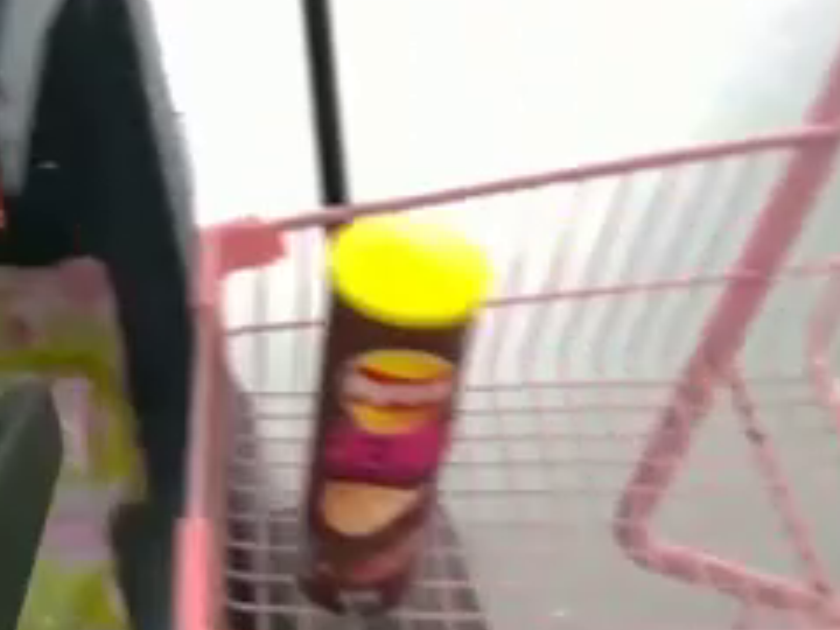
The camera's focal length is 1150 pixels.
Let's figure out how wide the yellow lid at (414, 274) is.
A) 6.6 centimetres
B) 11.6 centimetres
A
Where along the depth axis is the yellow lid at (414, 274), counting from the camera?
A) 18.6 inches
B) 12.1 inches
A
